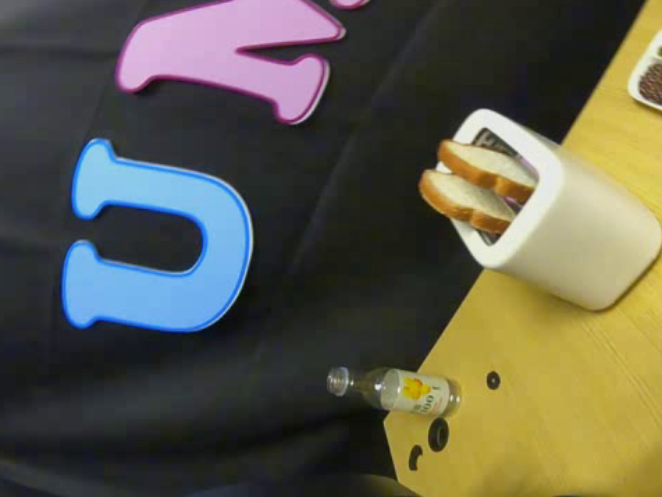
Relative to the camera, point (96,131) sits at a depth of 21 inches.
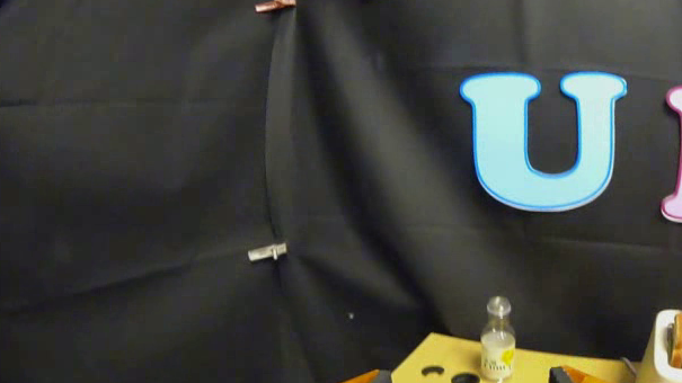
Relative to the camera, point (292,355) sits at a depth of 36 inches.
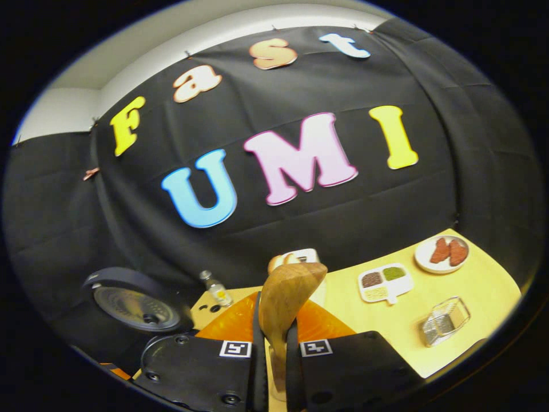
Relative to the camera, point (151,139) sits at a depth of 25 inches.
